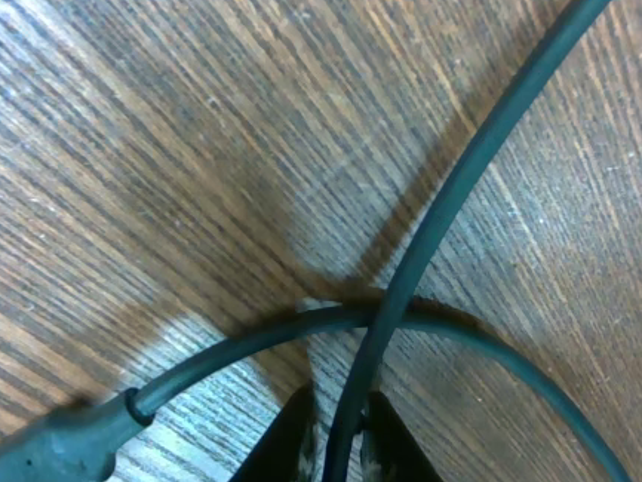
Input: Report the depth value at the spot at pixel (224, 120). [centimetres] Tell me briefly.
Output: Approximately 6.7cm.
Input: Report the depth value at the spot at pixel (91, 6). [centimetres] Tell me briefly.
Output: Approximately 5.9cm.
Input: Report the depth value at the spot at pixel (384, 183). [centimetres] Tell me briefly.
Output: Approximately 7.6cm.
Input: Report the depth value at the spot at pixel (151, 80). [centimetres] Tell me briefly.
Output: Approximately 6.4cm.
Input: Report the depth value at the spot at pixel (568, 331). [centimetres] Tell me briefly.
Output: Approximately 9.9cm.
